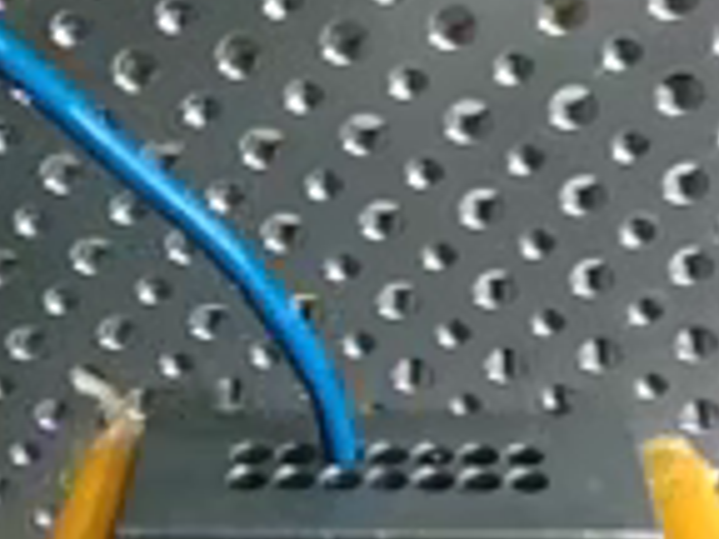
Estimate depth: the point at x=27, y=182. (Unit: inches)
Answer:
11.8
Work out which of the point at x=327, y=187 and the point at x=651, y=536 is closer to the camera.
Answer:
point at x=651, y=536
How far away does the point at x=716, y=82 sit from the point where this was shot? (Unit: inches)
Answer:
11.0
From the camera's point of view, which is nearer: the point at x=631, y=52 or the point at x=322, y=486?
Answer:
point at x=322, y=486
